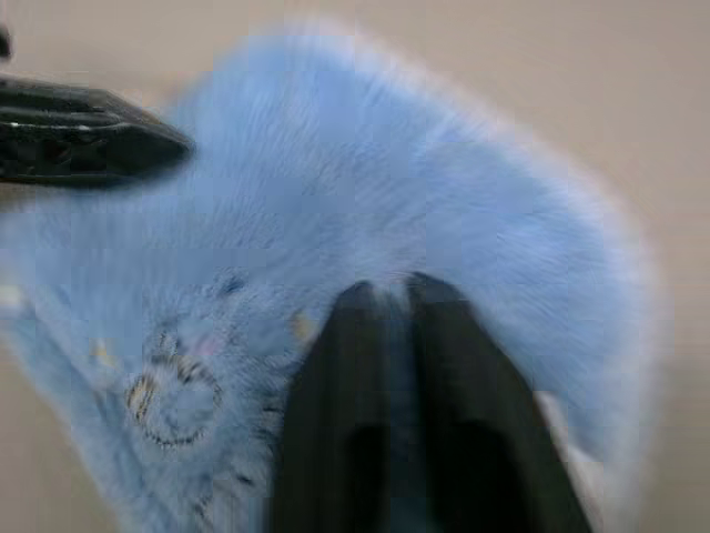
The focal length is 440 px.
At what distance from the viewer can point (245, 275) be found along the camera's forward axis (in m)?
0.104

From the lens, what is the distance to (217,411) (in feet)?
0.292

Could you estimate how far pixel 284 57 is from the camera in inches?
4.95

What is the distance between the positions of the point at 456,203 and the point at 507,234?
0.57 inches

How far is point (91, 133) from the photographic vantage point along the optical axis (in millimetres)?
109

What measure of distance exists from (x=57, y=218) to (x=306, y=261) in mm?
68

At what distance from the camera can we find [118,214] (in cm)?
11.3

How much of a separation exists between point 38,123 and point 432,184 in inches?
3.99

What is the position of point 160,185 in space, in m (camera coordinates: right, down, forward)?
(-0.051, -0.021, 0.117)

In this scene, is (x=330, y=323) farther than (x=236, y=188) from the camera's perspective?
No

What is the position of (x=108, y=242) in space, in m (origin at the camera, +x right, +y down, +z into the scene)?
(-0.061, -0.006, 0.110)

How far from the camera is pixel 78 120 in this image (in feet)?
0.365

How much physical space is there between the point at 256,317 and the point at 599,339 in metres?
0.074

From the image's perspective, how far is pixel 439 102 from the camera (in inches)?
4.76

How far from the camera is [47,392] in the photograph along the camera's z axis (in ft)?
0.312

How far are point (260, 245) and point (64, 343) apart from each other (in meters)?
0.049

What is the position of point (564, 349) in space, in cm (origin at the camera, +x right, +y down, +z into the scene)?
(4.5, 1.8, 9.2)

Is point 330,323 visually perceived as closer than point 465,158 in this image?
Yes

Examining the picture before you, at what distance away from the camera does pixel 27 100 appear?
111mm

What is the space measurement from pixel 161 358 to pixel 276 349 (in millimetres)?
25
